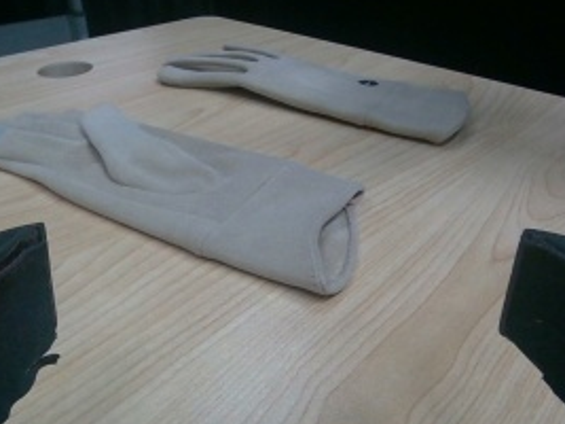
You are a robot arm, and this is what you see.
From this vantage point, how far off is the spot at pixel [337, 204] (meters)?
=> About 0.240 meters
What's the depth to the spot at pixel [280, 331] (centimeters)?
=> About 16.9 centimeters
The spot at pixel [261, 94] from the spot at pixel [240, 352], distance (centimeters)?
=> About 24.2 centimeters
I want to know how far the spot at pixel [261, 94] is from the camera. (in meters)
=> About 0.358 meters
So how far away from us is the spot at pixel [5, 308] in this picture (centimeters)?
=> About 6.9 centimeters
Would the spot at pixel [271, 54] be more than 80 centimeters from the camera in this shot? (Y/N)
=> N
